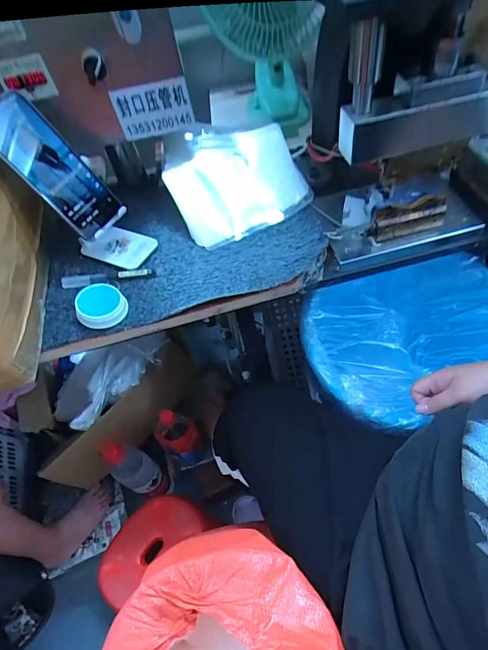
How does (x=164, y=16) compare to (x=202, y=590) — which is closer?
(x=202, y=590)

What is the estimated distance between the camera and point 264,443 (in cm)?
51.9

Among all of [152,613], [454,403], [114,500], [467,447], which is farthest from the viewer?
[114,500]

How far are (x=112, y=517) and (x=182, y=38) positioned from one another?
112.3 centimetres

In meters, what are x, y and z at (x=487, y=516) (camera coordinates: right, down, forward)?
(0.177, 0.139, 0.242)

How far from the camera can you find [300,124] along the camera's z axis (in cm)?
79.2

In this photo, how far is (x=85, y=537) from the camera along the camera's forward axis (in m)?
0.95

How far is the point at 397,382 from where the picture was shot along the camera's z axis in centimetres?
58.3

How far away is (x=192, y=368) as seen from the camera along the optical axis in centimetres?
105.1

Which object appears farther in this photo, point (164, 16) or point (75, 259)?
point (75, 259)

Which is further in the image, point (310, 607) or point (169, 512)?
point (169, 512)

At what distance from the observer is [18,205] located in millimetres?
565

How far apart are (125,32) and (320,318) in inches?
18.22

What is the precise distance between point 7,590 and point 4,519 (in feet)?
0.97

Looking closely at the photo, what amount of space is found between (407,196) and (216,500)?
87.9 cm

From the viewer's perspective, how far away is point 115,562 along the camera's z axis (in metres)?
0.81

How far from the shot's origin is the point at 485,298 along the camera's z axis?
0.61 m

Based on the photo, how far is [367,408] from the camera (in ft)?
1.82

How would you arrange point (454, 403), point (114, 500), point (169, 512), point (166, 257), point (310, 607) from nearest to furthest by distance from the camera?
point (310, 607)
point (454, 403)
point (166, 257)
point (169, 512)
point (114, 500)

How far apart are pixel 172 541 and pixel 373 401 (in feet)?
1.98

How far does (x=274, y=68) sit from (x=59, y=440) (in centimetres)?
102.0

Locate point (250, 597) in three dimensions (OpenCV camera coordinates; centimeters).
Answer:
(0.7, 30.4, 38.3)

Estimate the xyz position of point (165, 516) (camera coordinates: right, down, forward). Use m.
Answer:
(-0.185, 0.458, 0.864)
